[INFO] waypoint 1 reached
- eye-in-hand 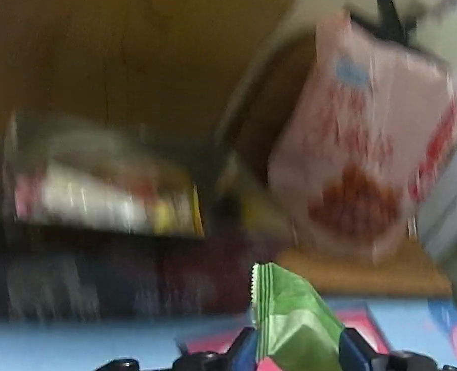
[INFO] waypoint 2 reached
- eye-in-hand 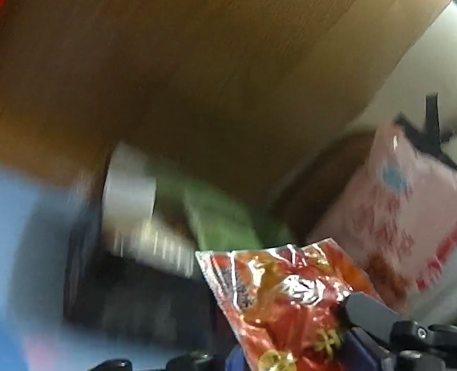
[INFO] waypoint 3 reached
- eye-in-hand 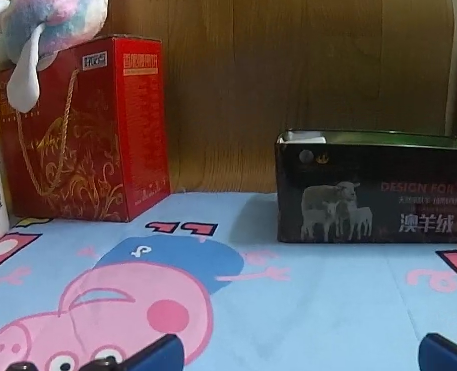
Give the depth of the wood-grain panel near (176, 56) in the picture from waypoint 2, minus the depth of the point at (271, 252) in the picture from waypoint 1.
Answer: 0.082 metres
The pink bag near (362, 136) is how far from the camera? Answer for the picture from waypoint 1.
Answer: about 0.339 metres
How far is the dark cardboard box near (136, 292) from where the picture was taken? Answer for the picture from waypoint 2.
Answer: about 0.221 metres
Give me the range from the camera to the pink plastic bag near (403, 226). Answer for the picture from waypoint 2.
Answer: about 0.397 metres
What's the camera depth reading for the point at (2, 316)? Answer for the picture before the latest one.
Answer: about 0.198 metres
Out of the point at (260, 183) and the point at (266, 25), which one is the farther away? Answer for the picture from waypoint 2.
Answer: the point at (260, 183)
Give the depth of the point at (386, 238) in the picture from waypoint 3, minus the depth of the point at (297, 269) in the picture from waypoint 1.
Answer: -0.052 metres
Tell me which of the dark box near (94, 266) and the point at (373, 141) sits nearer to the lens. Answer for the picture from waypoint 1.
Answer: the dark box near (94, 266)
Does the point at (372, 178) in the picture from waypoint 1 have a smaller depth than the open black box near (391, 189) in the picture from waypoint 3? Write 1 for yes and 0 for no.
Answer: 0
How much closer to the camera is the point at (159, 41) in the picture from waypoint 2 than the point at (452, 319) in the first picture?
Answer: 0.074 metres
